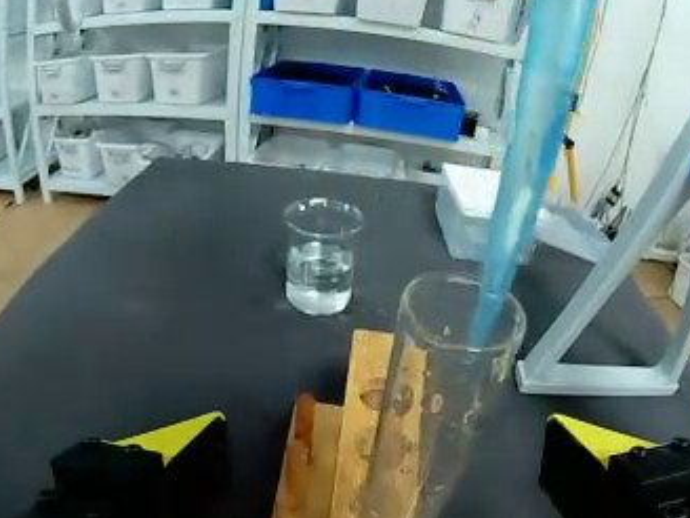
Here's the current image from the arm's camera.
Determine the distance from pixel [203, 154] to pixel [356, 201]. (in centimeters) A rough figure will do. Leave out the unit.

157

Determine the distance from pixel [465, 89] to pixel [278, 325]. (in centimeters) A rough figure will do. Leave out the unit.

208

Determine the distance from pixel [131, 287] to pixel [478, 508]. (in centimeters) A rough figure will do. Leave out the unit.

35

